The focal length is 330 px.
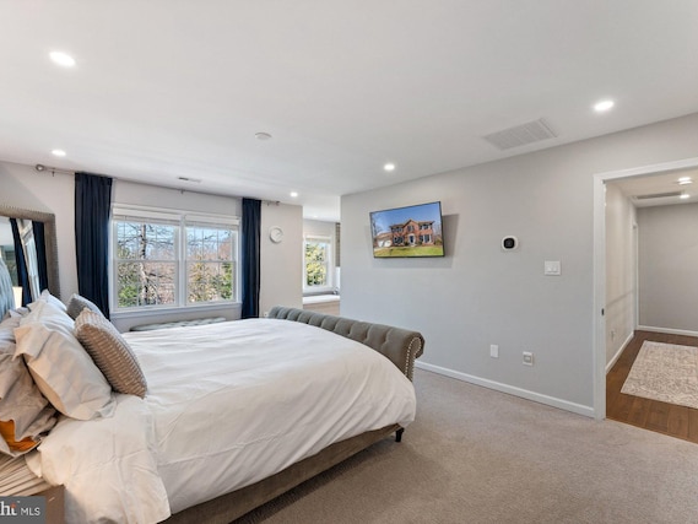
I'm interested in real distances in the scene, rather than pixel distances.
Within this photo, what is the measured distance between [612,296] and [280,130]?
176 inches

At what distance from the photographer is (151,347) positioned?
2410 millimetres

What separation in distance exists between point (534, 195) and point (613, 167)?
2.11 ft

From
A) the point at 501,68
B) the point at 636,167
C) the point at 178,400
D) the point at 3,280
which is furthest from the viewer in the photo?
the point at 636,167

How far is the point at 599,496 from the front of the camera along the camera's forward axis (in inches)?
74.0

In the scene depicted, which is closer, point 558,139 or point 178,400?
point 178,400

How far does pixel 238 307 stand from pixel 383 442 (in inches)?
140

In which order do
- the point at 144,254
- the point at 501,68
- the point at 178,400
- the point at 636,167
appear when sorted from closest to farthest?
the point at 178,400, the point at 501,68, the point at 636,167, the point at 144,254

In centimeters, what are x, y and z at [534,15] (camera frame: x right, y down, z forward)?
(82, -109, 145)

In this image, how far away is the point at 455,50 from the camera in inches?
66.7

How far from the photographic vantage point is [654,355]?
4.51 metres

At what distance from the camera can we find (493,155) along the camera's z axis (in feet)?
10.9

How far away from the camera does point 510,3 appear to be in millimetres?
1386

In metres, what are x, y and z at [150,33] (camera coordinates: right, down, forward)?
(-0.95, -1.09, 1.59)

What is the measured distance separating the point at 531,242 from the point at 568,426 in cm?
164

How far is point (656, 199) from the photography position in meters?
5.17

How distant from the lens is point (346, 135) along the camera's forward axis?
2801 millimetres

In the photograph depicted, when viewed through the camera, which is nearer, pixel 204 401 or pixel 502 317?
pixel 204 401

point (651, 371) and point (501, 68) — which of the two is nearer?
point (501, 68)

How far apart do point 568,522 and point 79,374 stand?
8.03 feet

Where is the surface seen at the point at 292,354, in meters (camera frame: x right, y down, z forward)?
(-0.38, 0.63, 2.25)

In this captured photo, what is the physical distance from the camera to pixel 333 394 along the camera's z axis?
1.96m

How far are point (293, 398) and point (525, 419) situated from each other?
2.18m
